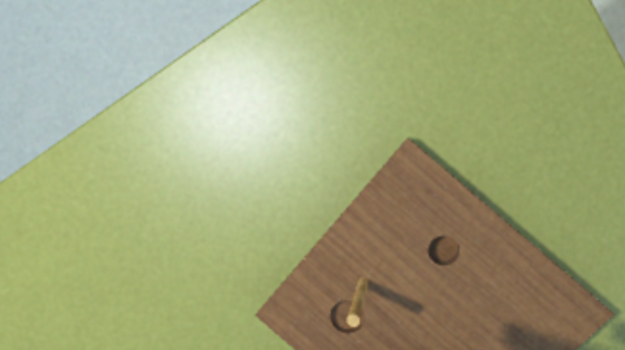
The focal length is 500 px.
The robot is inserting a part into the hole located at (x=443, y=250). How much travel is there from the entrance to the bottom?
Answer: 1 centimeter.
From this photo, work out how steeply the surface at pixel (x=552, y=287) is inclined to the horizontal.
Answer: 0 degrees.
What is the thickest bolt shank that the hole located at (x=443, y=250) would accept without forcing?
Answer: 2 centimeters.
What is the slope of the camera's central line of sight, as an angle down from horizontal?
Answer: 78 degrees.
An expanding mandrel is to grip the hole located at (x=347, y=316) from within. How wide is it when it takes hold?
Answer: 2 centimeters.
